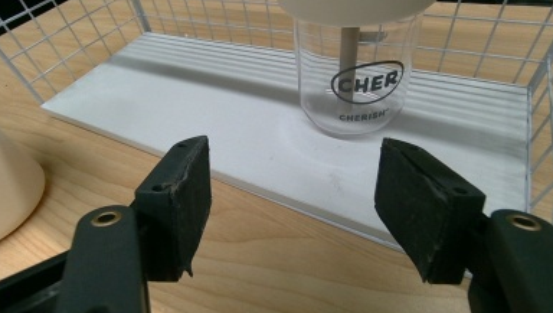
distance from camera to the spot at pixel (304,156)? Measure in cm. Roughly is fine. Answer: Looks like 21 cm.
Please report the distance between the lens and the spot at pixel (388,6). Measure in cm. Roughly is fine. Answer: Somewhere near 14 cm.
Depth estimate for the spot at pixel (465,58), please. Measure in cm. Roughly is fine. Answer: Approximately 28 cm.
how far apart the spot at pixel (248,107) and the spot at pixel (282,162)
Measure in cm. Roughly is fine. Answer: I get 7 cm.
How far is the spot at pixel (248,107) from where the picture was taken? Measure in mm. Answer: I'd say 253 mm.
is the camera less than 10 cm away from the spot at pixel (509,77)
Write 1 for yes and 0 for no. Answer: 0
